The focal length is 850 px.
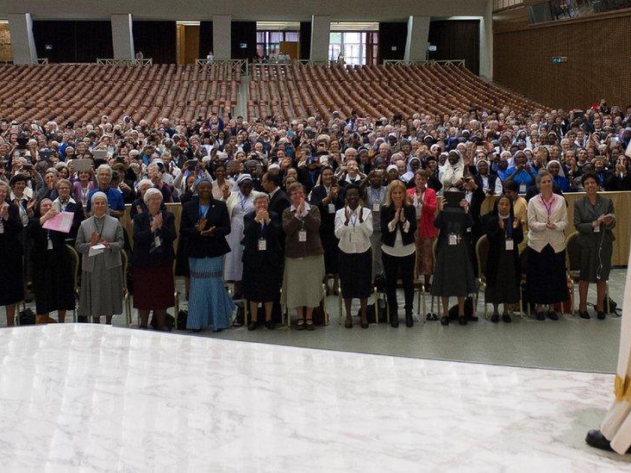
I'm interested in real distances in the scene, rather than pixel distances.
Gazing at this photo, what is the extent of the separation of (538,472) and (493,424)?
0.48 meters

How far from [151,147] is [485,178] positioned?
17.6 feet

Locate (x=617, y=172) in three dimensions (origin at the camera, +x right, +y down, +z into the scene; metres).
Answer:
(4.01, -0.85, 11.17)

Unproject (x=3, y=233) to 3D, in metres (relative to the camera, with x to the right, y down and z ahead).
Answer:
(-2.78, -0.03, 7.78)

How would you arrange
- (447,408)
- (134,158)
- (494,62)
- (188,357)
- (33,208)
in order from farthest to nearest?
(494,62) → (134,158) → (33,208) → (188,357) → (447,408)

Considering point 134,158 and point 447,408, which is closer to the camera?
point 447,408

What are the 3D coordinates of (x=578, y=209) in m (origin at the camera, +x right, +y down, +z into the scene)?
(2.64, -0.27, 8.45)

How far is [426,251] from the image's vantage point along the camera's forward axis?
884 cm

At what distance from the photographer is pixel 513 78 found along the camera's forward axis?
3069 centimetres

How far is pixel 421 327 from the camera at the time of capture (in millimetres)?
7986

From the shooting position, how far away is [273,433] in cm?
351

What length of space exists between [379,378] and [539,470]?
1.30 m

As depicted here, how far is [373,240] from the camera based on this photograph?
960 centimetres

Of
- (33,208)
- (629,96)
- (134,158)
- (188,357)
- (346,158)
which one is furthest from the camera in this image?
(629,96)

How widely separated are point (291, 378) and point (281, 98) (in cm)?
2373

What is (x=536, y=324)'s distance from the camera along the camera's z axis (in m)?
8.06

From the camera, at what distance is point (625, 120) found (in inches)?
694

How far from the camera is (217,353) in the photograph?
15.8ft

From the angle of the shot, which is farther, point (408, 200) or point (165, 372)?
point (408, 200)

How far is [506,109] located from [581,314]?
1424 centimetres

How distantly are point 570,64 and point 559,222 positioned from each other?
62.2 feet

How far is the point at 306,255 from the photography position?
802cm

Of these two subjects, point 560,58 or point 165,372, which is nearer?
point 165,372
